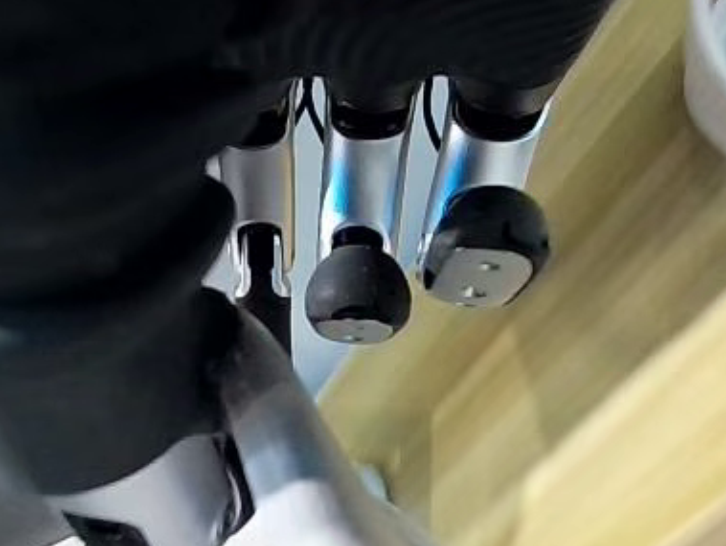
(1) Is point 374,228 set back farther from the camera than point 271,529?
Solution: yes
(2) Is point 271,522 set back farther from the camera than point 497,146?
Solution: no
(3) Is point 248,341 set back farther from the camera than point 221,146?
Solution: yes
(4) How long would a straight line from point 271,529 to point 271,522 be? Measure in cm.
Solution: about 0.1 centimetres
(5) Let me know the depth of point 510,45. Measure in cm.
Solution: about 7.7 centimetres
(6) Distance from point 248,341 to point 510,45? Measure in cm.
Solution: about 5.4 centimetres
